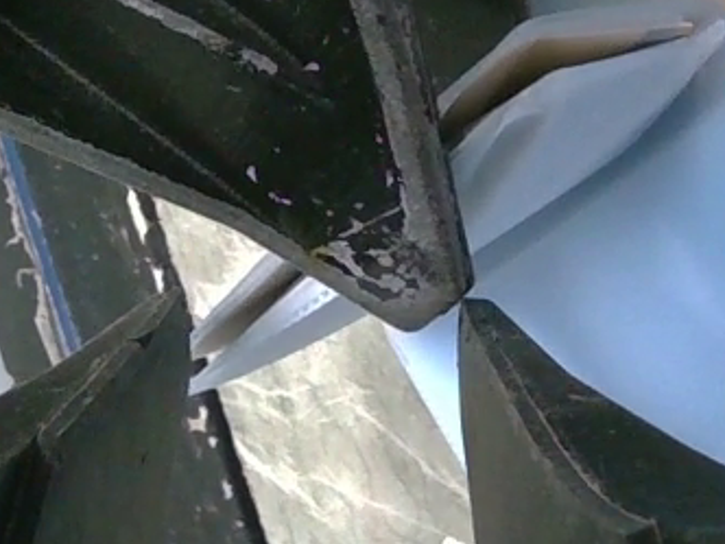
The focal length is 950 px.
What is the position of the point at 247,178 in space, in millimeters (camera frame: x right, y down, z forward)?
(-14, -12, 117)

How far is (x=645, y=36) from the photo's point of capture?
128 millimetres

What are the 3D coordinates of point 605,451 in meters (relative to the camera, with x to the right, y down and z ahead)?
(0.022, 0.016, 0.086)

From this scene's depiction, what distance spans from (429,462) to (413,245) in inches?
4.42

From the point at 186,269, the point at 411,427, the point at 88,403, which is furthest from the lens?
the point at 186,269

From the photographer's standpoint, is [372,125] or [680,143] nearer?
[372,125]

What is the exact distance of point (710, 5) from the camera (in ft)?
0.48

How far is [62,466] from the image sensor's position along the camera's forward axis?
0.09m

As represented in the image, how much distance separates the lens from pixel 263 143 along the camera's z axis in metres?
0.11

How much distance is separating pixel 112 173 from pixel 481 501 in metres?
0.06

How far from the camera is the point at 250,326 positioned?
0.495 ft

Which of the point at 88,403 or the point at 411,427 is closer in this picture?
the point at 88,403

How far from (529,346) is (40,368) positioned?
25.3 cm

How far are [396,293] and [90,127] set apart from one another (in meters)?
0.04

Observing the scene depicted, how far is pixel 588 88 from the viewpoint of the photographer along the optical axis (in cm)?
11.8

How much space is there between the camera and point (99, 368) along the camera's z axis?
11.0cm

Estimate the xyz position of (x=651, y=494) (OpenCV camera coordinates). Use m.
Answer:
(0.022, 0.017, 0.074)

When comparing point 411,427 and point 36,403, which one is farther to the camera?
point 411,427

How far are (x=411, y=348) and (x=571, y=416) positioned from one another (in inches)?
4.61

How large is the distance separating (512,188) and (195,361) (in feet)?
0.19

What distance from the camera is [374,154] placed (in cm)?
11.0

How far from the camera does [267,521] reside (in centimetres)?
26.9

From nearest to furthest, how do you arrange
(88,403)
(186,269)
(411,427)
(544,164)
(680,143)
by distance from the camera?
(88,403) < (544,164) < (680,143) < (411,427) < (186,269)
